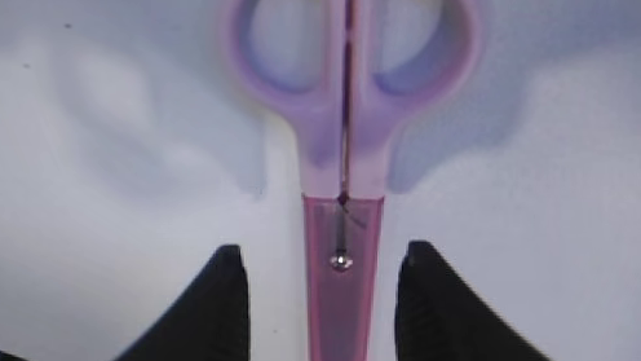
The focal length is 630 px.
Input: Move the end effector until it points at the scissors — how far in each direction, sideways and vertical? [metres] Digits only. Use signs: + is right and down.
Output: (+0.007, -0.017)
Input: How far must the end effector move forward until its tips are level with the scissors? [metres] Digits only.
Output: 0.028
